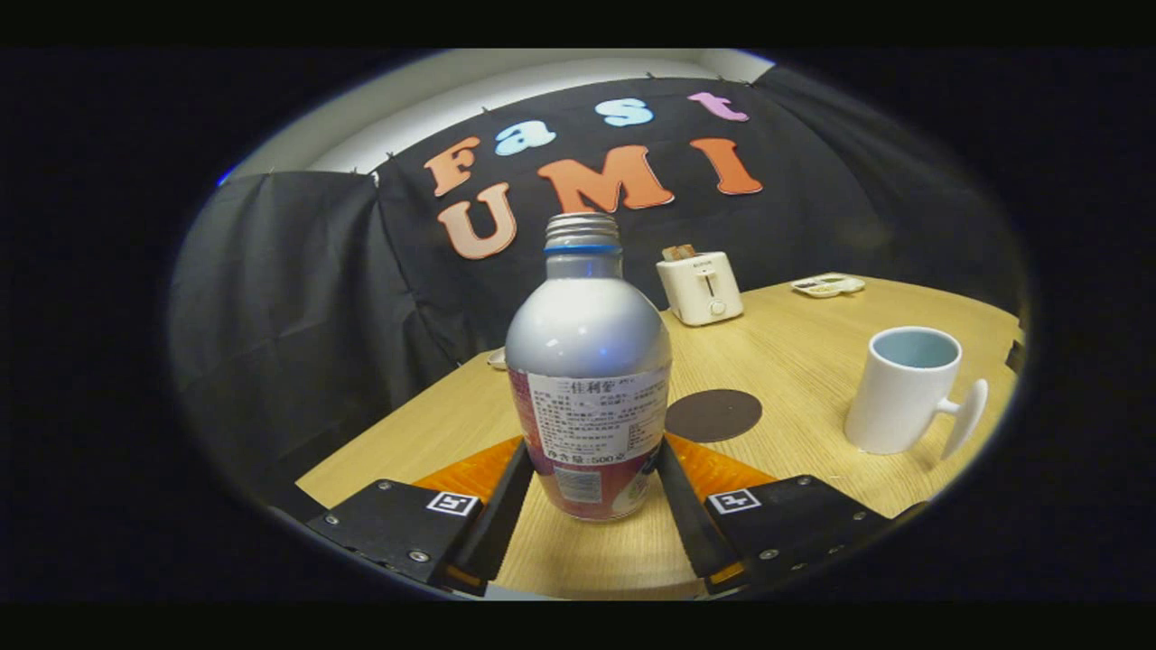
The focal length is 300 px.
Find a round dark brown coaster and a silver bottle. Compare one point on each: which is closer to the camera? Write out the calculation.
Round dark brown coaster: pixel (712, 416), depth: about 22.7 cm
Silver bottle: pixel (588, 339), depth: about 9.1 cm
Depths: 9.1 < 22.7
Answer: silver bottle
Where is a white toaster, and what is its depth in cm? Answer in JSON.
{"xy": [700, 287], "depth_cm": 48.2}
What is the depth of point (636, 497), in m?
0.122
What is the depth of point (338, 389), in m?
0.674
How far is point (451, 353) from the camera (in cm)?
100.1
